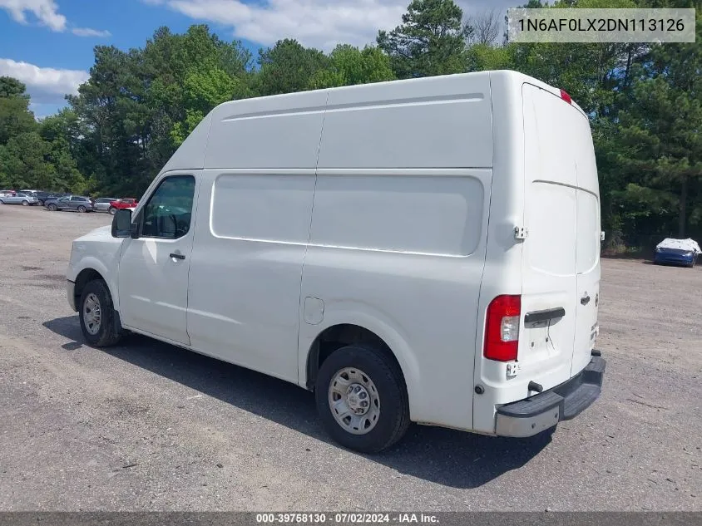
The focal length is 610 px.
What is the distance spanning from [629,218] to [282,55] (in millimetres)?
37453

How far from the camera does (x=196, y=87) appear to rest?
59.1 metres

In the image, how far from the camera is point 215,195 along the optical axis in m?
5.66

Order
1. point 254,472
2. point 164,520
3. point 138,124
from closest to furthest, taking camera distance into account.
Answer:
point 164,520 < point 254,472 < point 138,124

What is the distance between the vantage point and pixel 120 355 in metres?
6.87

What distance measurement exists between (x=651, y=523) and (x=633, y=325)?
7.02 meters

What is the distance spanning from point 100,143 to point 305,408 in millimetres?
81560

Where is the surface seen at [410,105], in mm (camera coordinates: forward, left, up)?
(4375, -428, 1136)

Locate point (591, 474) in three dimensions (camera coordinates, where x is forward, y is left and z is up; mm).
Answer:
(4339, -1717, -1506)

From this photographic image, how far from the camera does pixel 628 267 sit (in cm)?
2377

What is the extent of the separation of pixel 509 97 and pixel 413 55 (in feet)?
160

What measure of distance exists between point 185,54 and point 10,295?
216 ft

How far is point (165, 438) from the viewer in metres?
4.64

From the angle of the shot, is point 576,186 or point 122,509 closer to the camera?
point 122,509

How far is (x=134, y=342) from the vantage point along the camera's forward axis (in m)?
7.42

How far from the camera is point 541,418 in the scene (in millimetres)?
3898

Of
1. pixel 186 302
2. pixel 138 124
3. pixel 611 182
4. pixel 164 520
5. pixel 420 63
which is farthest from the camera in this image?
pixel 138 124

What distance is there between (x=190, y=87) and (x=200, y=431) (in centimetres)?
6013

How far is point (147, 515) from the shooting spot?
3.57 metres

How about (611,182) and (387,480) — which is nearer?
(387,480)

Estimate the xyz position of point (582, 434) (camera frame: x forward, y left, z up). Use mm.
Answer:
(5069, -1930, -1427)

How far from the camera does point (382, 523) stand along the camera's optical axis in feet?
11.8

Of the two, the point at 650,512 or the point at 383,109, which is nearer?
the point at 650,512
